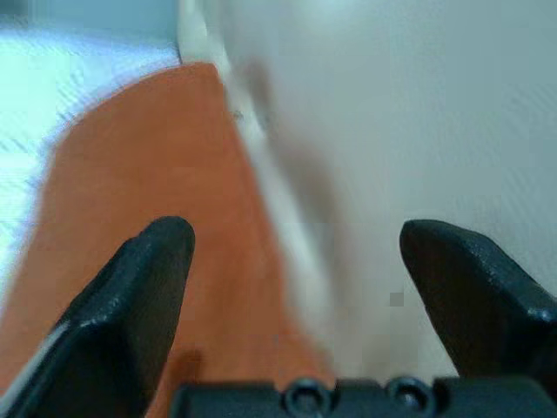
the surface at (x=397, y=28) z-depth ... 6.5 in
depth of the surface at (x=181, y=275) ... 3.6 in
depth of the surface at (x=148, y=251) ... 3.0 in
the surface at (x=501, y=186) range from camera ... 4.6 in
the surface at (x=227, y=211) z distance from camera ... 8.8 in
